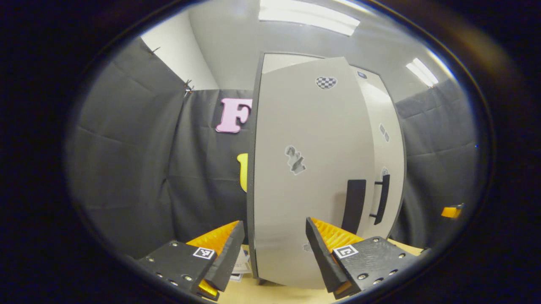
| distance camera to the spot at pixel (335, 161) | 14 centimeters |
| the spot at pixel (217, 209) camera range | 44 centimeters |
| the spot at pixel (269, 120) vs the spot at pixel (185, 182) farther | The spot at pixel (185, 182) |
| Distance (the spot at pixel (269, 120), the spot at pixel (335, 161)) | 10 centimeters |
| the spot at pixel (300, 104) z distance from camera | 16 centimeters |
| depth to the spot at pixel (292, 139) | 16 centimeters |
